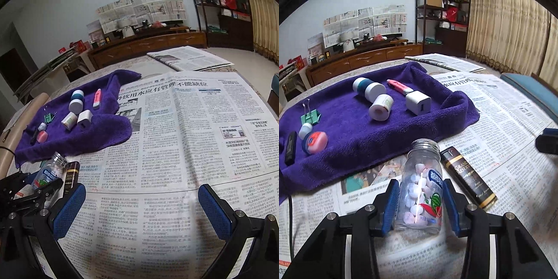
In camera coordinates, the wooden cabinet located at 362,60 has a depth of 156.1 cm.
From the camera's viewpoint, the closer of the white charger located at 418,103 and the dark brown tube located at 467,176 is the dark brown tube.
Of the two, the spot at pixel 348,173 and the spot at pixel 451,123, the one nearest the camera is the spot at pixel 348,173.
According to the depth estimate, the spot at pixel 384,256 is 7.7 cm from the camera.
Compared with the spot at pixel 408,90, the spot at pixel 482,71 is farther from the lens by 17.4 cm.
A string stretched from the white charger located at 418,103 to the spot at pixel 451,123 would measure 5.2 cm.
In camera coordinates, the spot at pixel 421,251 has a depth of 8.2 cm.
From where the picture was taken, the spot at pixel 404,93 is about 23.1 cm away.
